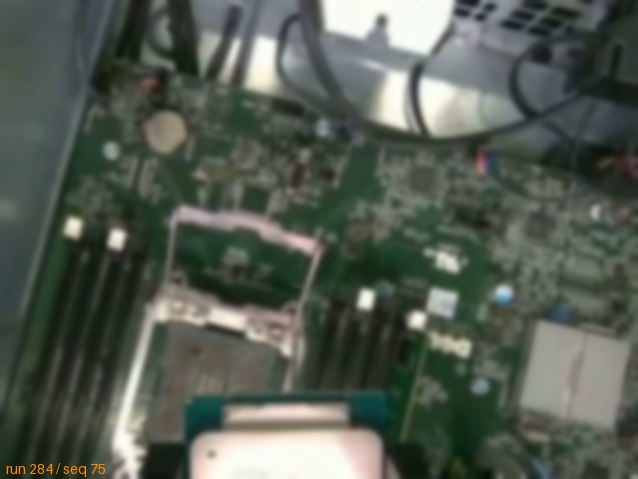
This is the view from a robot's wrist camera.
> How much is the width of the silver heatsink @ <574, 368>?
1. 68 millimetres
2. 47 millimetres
2. 47 millimetres
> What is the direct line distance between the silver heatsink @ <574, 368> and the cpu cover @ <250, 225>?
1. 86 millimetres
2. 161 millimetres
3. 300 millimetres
2. 161 millimetres
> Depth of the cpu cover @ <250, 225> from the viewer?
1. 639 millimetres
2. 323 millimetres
2. 323 millimetres
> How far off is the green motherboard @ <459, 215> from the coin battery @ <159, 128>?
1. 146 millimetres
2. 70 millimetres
1. 146 millimetres
